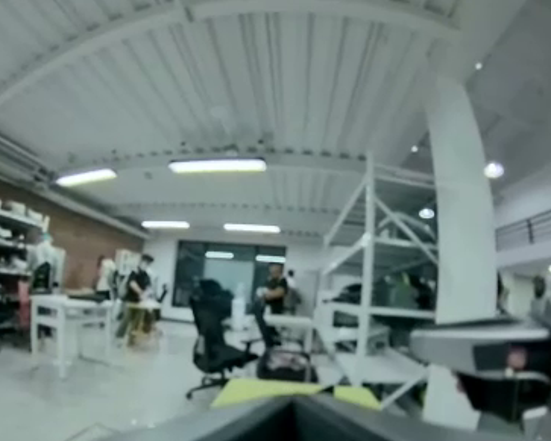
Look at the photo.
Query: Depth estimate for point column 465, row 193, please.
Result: It's about 1063 mm away.
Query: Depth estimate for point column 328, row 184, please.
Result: It's about 3692 mm away.
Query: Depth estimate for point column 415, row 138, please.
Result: It's about 2374 mm away.
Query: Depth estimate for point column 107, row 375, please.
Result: It's about 1812 mm away.
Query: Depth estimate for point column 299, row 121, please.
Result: It's about 2497 mm away.
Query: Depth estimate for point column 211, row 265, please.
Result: It's about 5159 mm away.
